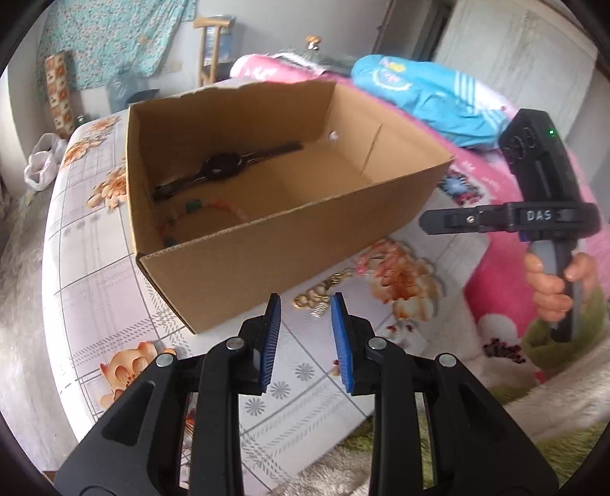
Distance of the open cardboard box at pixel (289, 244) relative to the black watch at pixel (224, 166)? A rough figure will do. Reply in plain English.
Roughly 195 mm.

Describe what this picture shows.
A black two-fingered gripper faces an open cardboard box holding a watch and a beaded loop, on a table with a flower-patterned cover, while a hand holds a black device marked DAS at the right.

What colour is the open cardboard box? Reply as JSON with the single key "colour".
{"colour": "brown"}

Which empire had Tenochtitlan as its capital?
Tenochtitlan was the capital of the Aztec Empire.

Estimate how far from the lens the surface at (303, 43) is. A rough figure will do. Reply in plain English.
The camera is 1767 mm from the surface at (303, 43).

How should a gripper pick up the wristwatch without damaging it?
Grip it gently by the strap and avoid pressing on the watch face.

